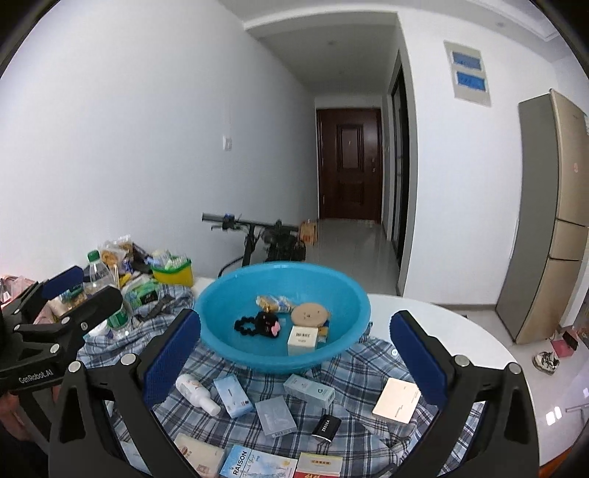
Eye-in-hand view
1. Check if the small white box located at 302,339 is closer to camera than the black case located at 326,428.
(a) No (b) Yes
(a)
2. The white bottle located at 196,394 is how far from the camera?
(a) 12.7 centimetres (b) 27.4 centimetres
(b)
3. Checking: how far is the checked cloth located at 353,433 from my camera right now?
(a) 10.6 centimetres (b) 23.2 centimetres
(b)
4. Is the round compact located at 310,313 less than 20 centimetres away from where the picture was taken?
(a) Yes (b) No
(b)
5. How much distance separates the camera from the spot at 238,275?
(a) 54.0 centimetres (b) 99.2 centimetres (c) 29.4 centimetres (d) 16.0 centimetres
(a)
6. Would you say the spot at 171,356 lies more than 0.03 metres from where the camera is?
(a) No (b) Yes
(b)
